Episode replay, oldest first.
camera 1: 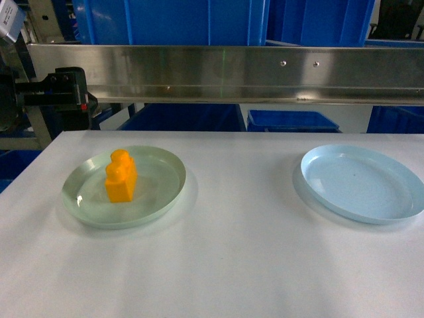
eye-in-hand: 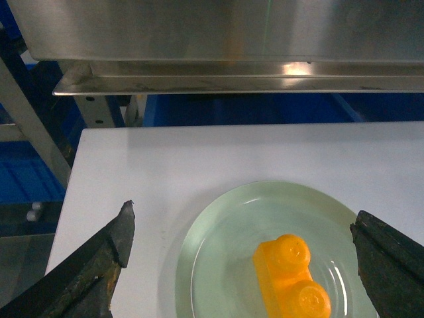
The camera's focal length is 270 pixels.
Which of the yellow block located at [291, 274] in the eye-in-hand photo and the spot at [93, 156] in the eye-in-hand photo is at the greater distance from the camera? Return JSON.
{"answer": "spot at [93, 156] in the eye-in-hand photo"}

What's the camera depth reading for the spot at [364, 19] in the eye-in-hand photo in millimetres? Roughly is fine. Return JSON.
{"answer_mm": 210}

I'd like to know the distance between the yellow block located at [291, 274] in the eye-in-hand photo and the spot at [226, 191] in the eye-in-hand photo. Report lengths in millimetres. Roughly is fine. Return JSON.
{"answer_mm": 113}

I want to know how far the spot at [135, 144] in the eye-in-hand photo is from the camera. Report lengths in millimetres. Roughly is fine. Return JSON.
{"answer_mm": 304}

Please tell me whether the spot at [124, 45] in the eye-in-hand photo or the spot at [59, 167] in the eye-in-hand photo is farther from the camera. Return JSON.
{"answer": "spot at [59, 167] in the eye-in-hand photo"}

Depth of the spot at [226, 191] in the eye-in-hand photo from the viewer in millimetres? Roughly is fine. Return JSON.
{"answer_mm": 272}

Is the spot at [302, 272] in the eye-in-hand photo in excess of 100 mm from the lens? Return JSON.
{"answer": true}

